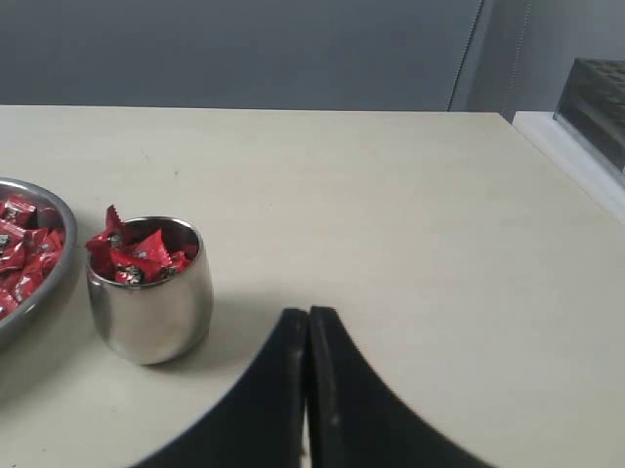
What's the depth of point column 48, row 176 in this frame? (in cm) 48.9 cm
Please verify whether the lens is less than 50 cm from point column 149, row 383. yes
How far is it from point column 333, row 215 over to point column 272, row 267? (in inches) 3.8 in
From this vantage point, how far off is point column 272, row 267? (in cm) 39.5 cm
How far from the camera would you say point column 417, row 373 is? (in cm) 31.7 cm
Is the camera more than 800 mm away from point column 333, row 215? no
